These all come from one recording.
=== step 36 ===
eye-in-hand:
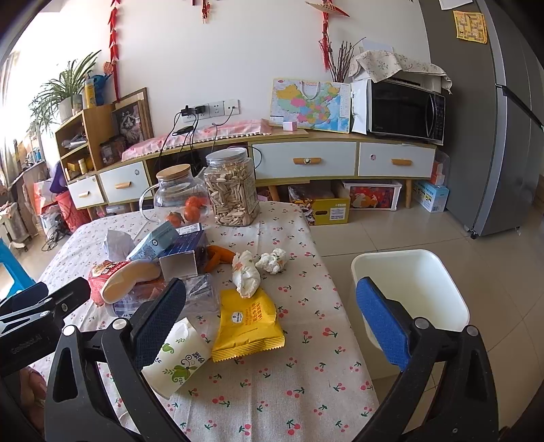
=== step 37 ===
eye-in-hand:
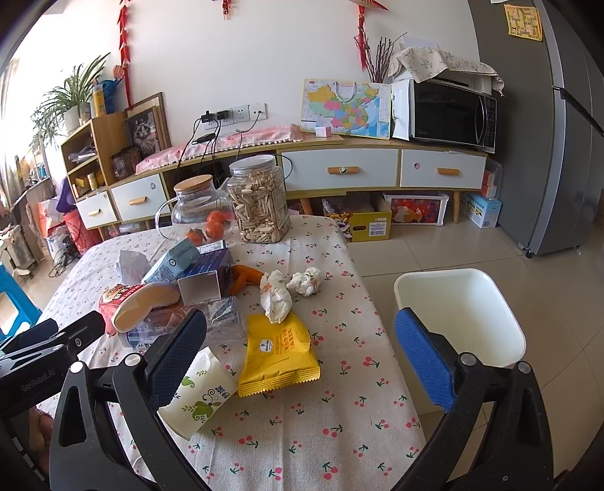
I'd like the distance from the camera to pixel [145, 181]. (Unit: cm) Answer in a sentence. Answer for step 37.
The distance between the lens and pixel [145, 181] is 89.4 cm.
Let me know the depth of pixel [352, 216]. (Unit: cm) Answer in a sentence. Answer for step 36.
The depth of pixel [352, 216] is 102.6 cm.
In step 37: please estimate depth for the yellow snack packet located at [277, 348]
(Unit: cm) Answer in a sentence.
The z-distance from the camera to the yellow snack packet located at [277, 348] is 22.3 cm.
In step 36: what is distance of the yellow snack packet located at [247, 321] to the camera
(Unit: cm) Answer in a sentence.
By my estimate, the yellow snack packet located at [247, 321] is 22.4 cm from the camera.
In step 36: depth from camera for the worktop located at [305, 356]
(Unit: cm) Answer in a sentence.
From where the picture was taken, the worktop located at [305, 356] is about 20.3 cm away.
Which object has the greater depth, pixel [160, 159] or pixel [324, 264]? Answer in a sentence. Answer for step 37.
Measured from the camera, the farther of pixel [160, 159] and pixel [324, 264] is pixel [160, 159].
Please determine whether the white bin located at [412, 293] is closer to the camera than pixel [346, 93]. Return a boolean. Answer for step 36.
true
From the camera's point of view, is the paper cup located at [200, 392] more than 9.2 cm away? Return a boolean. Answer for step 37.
true
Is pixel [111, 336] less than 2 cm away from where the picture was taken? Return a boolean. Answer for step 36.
false
